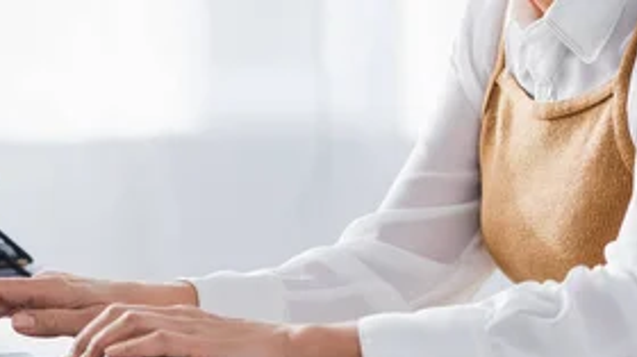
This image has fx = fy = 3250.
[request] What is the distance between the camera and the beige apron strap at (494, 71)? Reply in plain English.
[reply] Close to 2.6 m.
